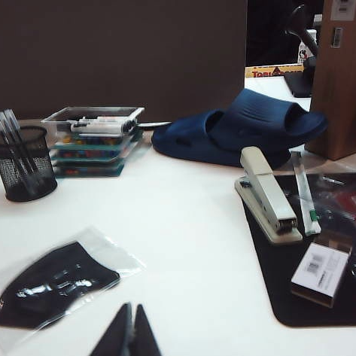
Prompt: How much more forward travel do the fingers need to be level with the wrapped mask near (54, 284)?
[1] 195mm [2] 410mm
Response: 1

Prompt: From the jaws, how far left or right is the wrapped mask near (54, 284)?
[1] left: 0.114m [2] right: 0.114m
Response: 1

